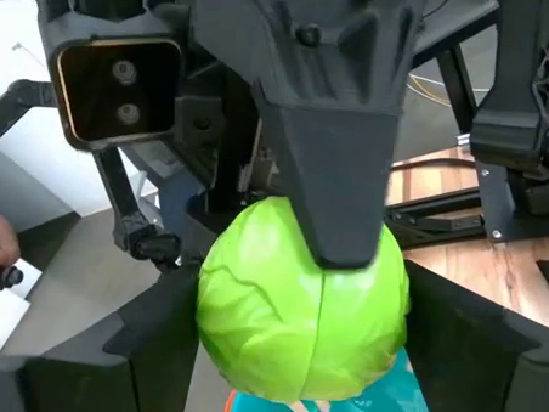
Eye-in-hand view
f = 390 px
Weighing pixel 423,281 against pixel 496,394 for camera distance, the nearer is pixel 496,394.
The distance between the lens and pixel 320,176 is 3 inches.
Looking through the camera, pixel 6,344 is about 120 inches away.
